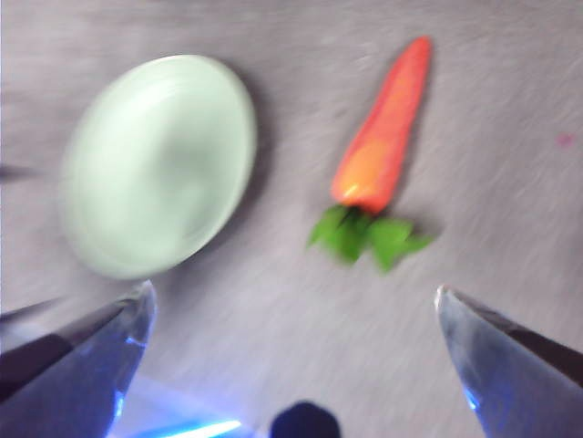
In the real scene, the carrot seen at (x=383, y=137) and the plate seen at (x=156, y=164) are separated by 221 mm, point to point.
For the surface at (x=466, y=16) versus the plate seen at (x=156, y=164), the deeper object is the plate seen at (x=156, y=164).
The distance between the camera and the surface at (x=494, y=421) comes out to 99 mm.
